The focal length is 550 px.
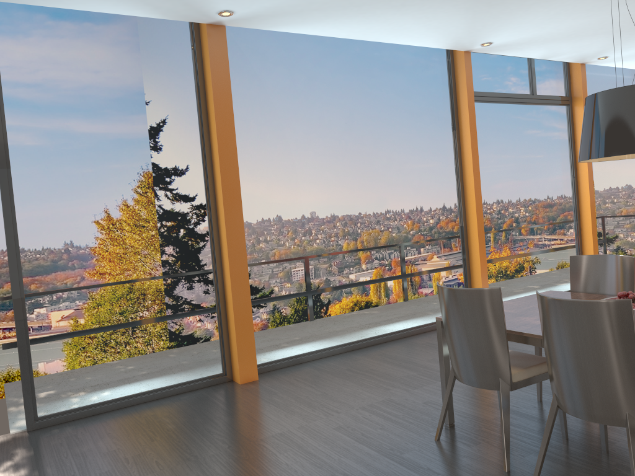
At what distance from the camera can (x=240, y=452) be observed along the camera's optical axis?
3437mm

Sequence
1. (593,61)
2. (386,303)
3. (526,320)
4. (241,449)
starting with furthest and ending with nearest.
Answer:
1. (593,61)
2. (386,303)
3. (241,449)
4. (526,320)

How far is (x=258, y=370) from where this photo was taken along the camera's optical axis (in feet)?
16.8

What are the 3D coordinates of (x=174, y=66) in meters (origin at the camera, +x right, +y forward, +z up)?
(-1.24, 4.77, 1.44)

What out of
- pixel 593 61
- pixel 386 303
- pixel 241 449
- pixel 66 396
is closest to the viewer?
pixel 241 449

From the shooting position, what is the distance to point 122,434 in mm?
3913

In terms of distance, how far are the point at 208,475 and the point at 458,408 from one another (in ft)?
5.78

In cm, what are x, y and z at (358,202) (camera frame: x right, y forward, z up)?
(43, 576, 32)

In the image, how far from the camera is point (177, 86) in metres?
4.78

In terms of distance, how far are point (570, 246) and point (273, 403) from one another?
523cm

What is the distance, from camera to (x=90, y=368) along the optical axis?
4.39 metres

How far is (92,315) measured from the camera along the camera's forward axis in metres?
4.40

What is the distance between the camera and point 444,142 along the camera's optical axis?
6403 mm

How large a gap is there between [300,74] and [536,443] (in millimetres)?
3842

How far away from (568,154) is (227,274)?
208 inches

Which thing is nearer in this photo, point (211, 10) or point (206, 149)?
point (211, 10)

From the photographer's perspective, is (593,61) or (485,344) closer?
(485,344)

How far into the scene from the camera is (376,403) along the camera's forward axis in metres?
4.08

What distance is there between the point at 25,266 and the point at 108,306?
2.25ft

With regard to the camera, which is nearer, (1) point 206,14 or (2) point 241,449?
(2) point 241,449

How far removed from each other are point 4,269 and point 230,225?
3292 millimetres

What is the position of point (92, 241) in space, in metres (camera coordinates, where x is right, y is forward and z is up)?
(-1.81, 4.41, -0.07)

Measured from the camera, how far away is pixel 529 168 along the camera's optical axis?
718cm
